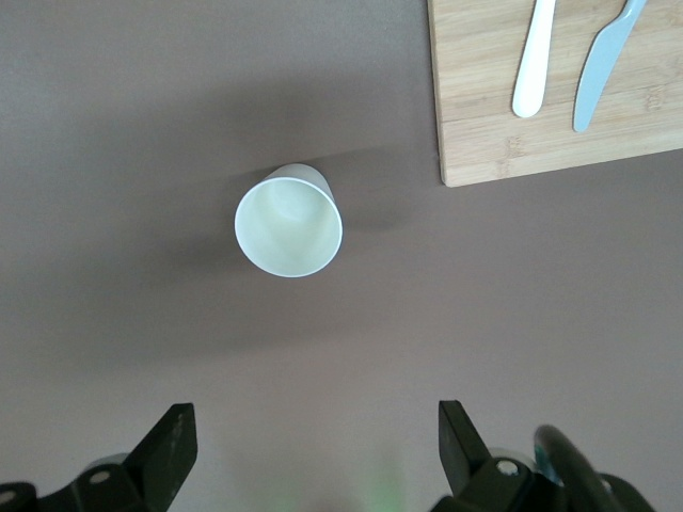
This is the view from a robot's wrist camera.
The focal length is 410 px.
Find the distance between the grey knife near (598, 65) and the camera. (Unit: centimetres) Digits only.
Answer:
30.6
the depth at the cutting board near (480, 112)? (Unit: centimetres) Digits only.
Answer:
32.2
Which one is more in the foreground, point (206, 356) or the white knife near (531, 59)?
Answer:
white knife near (531, 59)
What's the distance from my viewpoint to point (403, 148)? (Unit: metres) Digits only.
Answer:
0.348
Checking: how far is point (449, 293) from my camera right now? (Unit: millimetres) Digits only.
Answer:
412
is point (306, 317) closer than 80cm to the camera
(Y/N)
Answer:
Y
